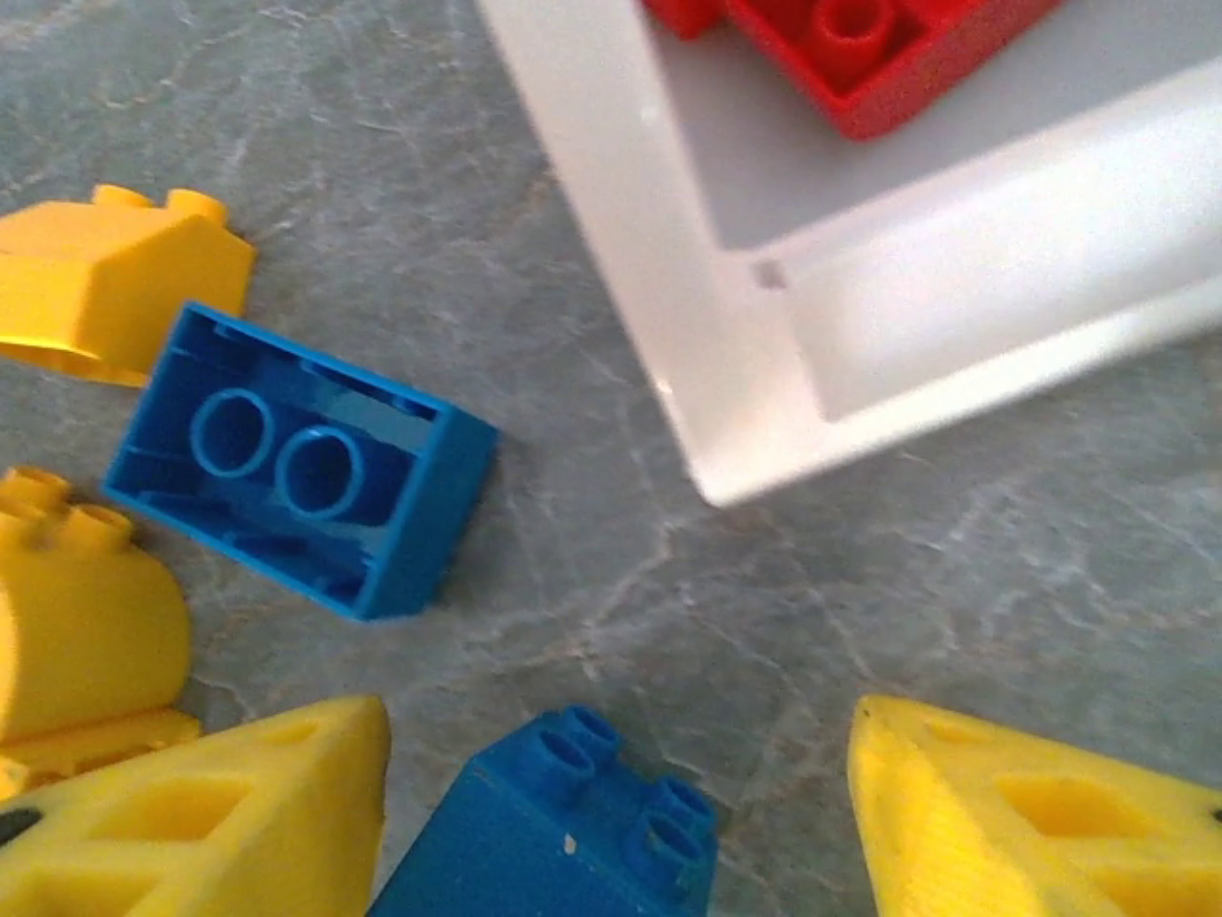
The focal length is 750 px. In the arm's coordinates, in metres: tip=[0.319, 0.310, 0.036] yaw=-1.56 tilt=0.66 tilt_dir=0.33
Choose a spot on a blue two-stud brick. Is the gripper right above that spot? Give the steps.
Blue two-stud brick: at (545, 828)
Going straight down, the gripper lands at: (651, 708)
Offset right in the picture ~ -0.006 m
Offset up in the picture ~ -0.008 m
Picture right, in the arm's axes = (cos(yaw), sin(yaw)) = (cos(-1.56), sin(-1.56)) = (0.011, -1.000)
Picture up, in the arm's axes = (-sin(yaw), cos(yaw)) = (1.000, 0.011)
Move = offset right * picture right + offset up * picture up = -0.006 * (0.011, -1.000) + (-0.008) * (1.000, 0.011) = (-0.008, 0.006) m
Target = tip + move = (0.319, 0.310) + (-0.008, 0.006) = (0.311, 0.316) m
Length of the move = sqrt((-0.008)**2 + 0.006**2) = 0.010 m
Lined up (within 0.02 m)? 0.010 < 0.02, so yes
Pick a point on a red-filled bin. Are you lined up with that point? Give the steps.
Red-filled bin: at (631, 251)
Going straight down, the gripper lands at: (651, 708)
Offset right in the picture ~ 0.010 m (measured in the arm's xy plane; from this camera angle, the point appears left of the landing spot)
Offset up in the picture ~ 0.047 m
Picture right, in the arm's axes = (cos(yaw), sin(yaw)) = (cos(-1.56), sin(-1.56)) = (0.011, -1.000)
Picture up, in the arm's axes = (-sin(yaw), cos(yaw)) = (1.000, 0.011)
Move = offset right * picture right + offset up * picture up = 0.010 * (0.011, -1.000) + 0.047 * (1.000, 0.011) = (0.047, -0.009) m
Target = tip + move = (0.319, 0.310) + (0.047, -0.009) = (0.366, 0.301) m
Length of the move = sqrt(0.047**2 + (-0.009)**2) = 0.048 m
Lined up (within 0.02 m)? 0.048 >= 0.02, so no
